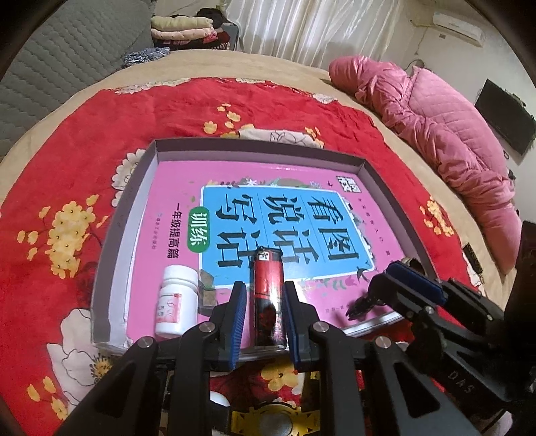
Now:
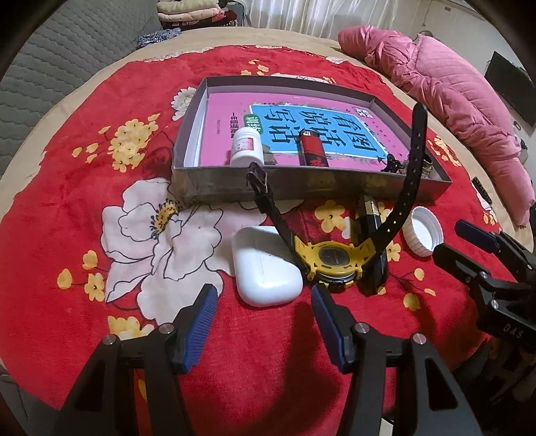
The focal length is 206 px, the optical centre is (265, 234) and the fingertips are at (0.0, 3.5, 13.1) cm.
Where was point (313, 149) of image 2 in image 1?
[267, 290]
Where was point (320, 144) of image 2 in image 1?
[279, 272]
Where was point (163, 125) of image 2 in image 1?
[100, 215]
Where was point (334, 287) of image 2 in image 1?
out of view
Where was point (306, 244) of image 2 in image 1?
[246, 411]
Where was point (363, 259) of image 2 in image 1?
[307, 430]
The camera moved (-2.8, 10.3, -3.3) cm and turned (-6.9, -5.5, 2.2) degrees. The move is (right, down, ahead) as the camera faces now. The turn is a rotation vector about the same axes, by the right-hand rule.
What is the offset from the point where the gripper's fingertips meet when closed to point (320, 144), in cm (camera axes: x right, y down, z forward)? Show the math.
Match in image 1: (279, 272)
Lens distortion: too large to triangulate
Estimated depth ≈ 18.8 cm
Right of the camera ≈ 5.5 cm
Down from the camera ≈ -9.1 cm
Offset = (right, down, depth) − fingertips = (5.5, -9.1, 18.8) − (0.0, 3.5, 13.1) = (5.5, -12.6, 5.7) cm
Would the fingertips close on that exact spot? no
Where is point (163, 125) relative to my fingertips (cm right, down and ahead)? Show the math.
Match in image 1: (100, 215)
Lens distortion: too large to triangulate
Estimated depth ≈ 21.0 cm
Right of the camera ≈ -12.9 cm
Down from the camera ≈ -13.7 cm
Offset = (right, down, depth) − fingertips = (-12.9, -13.7, 21.0) − (0.0, 3.5, 13.1) = (-12.9, -17.2, 7.9) cm
Would the fingertips close on that exact spot? no
